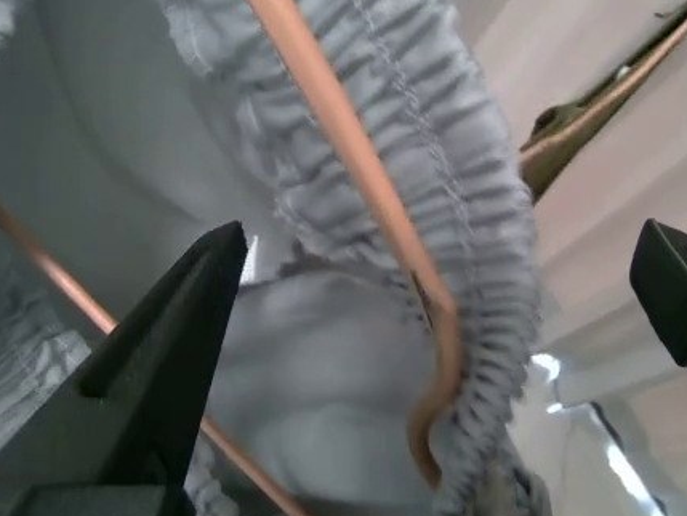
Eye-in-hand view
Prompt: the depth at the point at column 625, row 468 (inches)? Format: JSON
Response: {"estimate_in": 51.3}

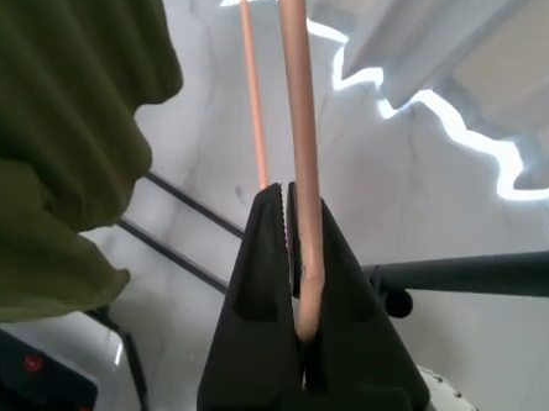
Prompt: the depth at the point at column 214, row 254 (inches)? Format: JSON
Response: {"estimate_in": 40.9}

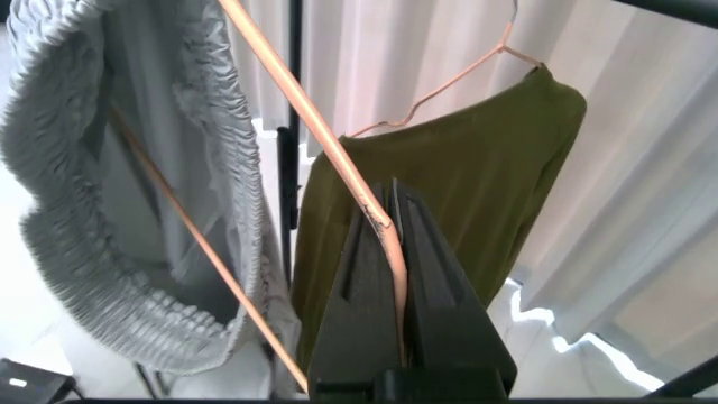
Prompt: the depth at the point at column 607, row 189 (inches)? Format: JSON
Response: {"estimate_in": 39.3}

